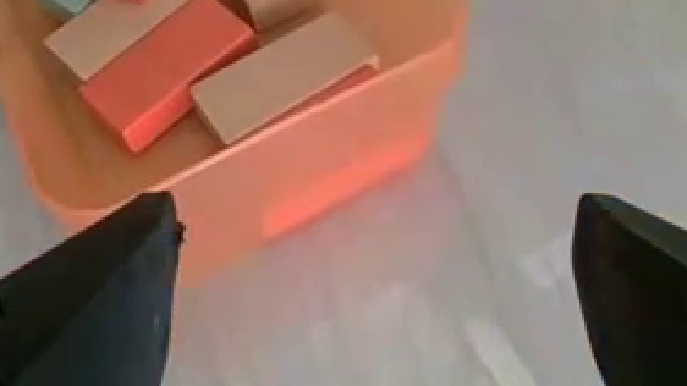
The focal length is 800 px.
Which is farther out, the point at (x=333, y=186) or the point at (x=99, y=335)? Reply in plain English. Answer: Probably the point at (x=333, y=186).
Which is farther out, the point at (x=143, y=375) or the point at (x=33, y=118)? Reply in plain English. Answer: Probably the point at (x=33, y=118).
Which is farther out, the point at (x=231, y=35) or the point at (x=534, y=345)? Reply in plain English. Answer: Probably the point at (x=231, y=35).
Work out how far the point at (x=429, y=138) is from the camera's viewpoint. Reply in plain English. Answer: That's 10.0 inches.
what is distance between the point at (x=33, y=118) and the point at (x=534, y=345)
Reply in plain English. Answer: My estimate is 6.3 inches.
